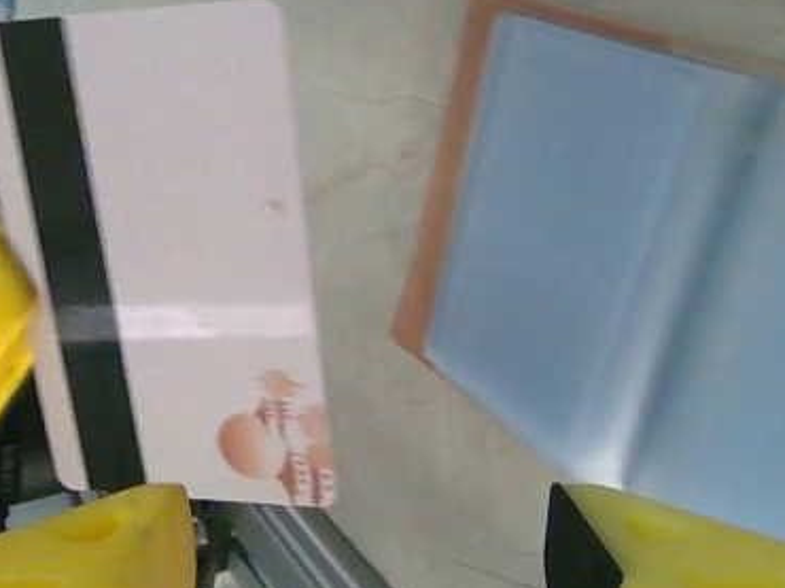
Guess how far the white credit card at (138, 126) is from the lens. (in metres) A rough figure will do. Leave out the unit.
0.13
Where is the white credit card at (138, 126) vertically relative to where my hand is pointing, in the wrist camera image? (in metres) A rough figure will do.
up: 0.03
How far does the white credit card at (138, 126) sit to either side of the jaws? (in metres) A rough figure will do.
left: 0.04
